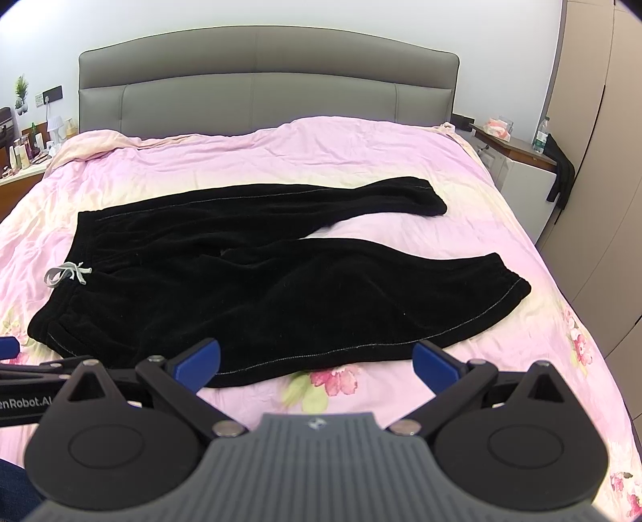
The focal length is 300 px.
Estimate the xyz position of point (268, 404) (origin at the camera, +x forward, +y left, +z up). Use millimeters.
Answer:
(391, 70, -192)

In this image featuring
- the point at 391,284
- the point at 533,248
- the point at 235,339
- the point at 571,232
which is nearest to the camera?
the point at 235,339

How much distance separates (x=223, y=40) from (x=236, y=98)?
32.2 cm

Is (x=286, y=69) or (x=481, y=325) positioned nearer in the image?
(x=481, y=325)

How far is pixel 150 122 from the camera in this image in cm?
117.6

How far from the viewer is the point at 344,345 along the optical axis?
1.537ft

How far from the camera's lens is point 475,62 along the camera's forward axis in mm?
1193

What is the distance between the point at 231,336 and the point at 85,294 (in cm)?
30.8

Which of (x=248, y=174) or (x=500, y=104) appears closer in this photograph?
(x=248, y=174)

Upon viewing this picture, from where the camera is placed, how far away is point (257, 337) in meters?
0.455

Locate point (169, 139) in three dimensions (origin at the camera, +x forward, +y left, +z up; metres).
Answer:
(1.088, 0.639, 0.558)

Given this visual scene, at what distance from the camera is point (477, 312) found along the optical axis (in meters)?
0.573

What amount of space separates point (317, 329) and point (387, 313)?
0.139 metres

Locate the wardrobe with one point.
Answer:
[593,200]

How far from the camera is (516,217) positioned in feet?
4.934

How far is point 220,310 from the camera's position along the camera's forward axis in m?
0.490

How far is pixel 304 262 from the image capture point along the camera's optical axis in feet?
1.904

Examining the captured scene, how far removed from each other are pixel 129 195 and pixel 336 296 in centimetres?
70.4
